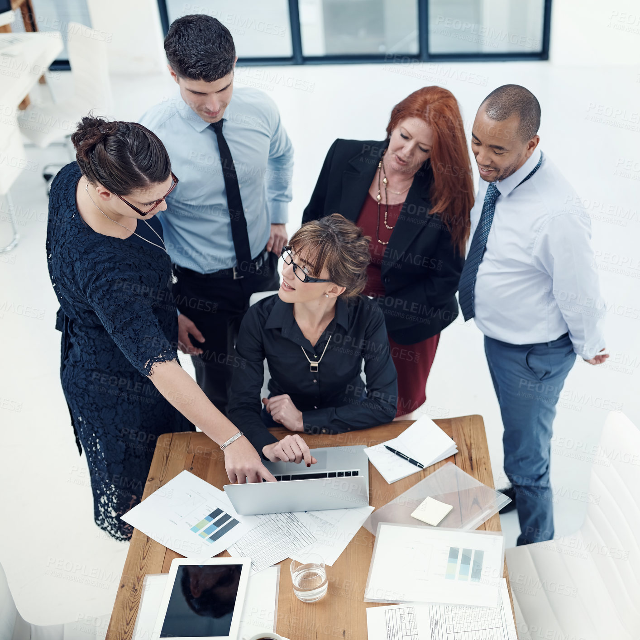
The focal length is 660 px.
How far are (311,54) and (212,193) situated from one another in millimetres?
5920

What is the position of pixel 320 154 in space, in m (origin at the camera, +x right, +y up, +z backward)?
(0.00, 1.49, -5.98)

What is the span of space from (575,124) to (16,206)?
5.04m

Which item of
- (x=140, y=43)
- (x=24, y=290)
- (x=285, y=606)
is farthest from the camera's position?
(x=140, y=43)

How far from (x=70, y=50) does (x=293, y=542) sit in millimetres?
4436

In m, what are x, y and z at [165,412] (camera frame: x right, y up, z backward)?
(-0.54, -0.32, -2.31)

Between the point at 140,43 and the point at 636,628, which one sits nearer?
the point at 636,628

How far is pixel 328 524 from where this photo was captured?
1891 millimetres

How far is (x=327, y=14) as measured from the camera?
25.1 feet

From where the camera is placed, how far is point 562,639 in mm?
1928

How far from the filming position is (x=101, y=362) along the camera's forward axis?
2113mm

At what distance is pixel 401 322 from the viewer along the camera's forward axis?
2.73 meters

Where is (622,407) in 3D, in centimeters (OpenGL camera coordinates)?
(159, -46, -348)

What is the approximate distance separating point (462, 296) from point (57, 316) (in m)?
1.48

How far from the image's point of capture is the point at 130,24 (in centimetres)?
764

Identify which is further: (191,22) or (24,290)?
(24,290)

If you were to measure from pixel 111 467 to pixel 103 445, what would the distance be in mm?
91

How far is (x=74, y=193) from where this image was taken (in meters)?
1.97

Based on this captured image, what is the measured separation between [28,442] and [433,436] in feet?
7.76

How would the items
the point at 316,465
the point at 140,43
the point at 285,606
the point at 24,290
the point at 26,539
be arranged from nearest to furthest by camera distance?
the point at 285,606, the point at 316,465, the point at 26,539, the point at 24,290, the point at 140,43

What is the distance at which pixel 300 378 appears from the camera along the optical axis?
2.39 m

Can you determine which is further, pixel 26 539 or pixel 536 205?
pixel 26 539

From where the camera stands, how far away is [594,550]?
2012mm
